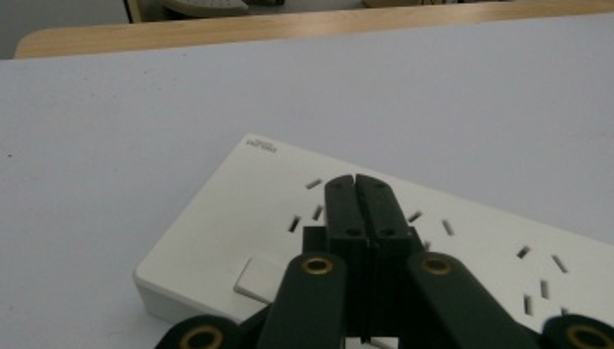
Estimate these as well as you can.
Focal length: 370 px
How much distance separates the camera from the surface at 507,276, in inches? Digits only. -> 5.2
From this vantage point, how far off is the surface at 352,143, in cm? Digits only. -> 21.9
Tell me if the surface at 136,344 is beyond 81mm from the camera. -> yes
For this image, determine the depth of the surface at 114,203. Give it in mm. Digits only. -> 174
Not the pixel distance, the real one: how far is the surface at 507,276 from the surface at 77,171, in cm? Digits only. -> 20.0
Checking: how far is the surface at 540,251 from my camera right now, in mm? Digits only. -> 142
